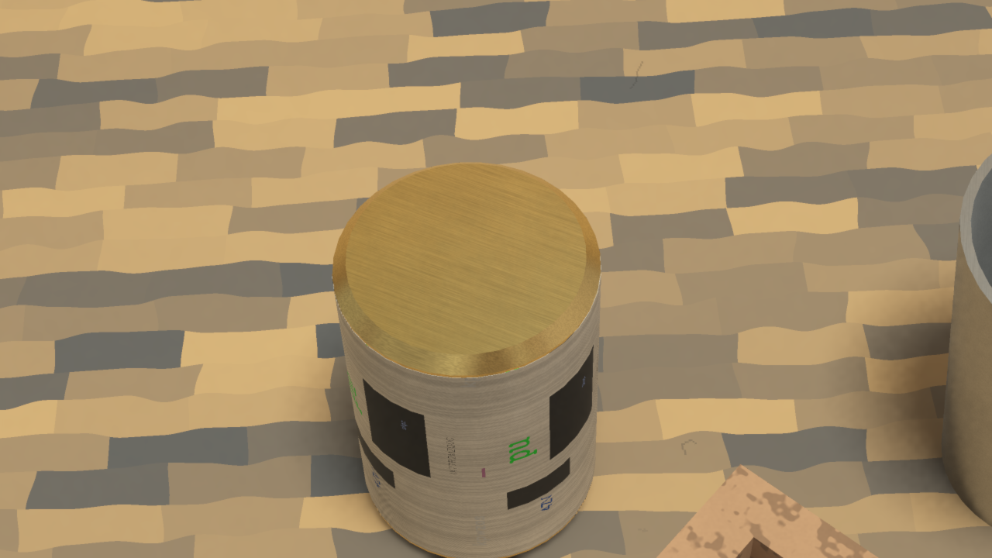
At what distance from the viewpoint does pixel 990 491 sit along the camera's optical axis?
0.551 meters

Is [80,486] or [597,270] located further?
[80,486]

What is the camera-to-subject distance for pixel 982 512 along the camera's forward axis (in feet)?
1.852

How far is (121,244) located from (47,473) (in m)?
0.094

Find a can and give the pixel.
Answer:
(472, 356)

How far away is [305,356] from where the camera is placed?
61.3 cm

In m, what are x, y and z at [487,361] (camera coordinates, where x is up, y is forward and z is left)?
(-0.022, 0.478, 0.002)

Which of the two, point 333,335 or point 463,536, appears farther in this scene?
point 333,335

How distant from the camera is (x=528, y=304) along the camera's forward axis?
1.597ft

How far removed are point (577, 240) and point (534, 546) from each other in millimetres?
112

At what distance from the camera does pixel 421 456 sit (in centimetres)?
51.6

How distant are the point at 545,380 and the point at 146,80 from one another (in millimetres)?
268

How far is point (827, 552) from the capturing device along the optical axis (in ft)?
1.039

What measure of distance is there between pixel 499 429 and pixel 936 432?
0.545 feet

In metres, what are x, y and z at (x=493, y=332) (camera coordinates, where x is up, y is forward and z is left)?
(-0.014, 0.482, 0.001)

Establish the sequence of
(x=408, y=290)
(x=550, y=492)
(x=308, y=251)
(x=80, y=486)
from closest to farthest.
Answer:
1. (x=408, y=290)
2. (x=550, y=492)
3. (x=80, y=486)
4. (x=308, y=251)

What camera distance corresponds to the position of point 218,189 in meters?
0.658

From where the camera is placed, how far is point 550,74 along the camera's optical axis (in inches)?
27.07
